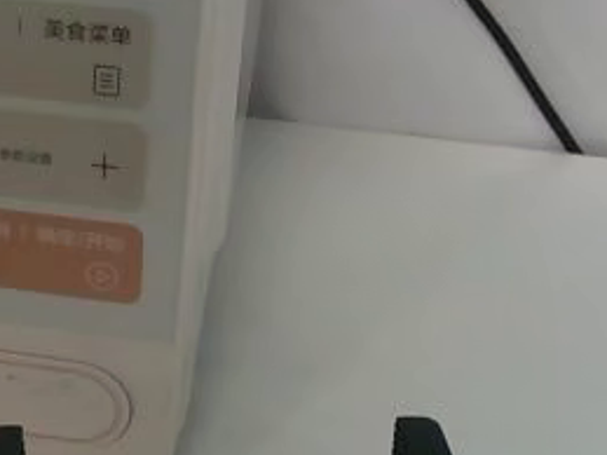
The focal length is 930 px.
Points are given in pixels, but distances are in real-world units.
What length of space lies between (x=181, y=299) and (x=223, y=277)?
0.15 m

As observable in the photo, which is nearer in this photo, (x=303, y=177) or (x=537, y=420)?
(x=537, y=420)

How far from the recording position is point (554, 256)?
0.42 m

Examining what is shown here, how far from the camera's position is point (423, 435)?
0.17m

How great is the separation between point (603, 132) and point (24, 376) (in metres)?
0.36

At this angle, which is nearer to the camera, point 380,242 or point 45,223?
point 45,223

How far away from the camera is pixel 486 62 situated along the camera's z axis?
1.600 feet

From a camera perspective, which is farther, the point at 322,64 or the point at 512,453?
the point at 322,64

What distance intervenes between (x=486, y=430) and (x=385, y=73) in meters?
0.23

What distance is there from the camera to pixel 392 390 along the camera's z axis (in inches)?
13.04

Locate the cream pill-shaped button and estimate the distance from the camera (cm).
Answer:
(29,397), 23.9 cm

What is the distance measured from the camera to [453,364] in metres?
0.35

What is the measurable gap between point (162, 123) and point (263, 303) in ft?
0.57

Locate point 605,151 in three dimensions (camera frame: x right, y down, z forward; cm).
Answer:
(15.6, -4.1, 50.9)

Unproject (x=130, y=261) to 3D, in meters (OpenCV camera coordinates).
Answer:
(-0.041, 0.008, 0.217)

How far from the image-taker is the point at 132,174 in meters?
0.20

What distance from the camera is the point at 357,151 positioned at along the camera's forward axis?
48.3 centimetres

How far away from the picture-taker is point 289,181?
1.468 ft
